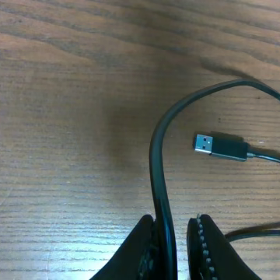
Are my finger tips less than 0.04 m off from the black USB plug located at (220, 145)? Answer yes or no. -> No.
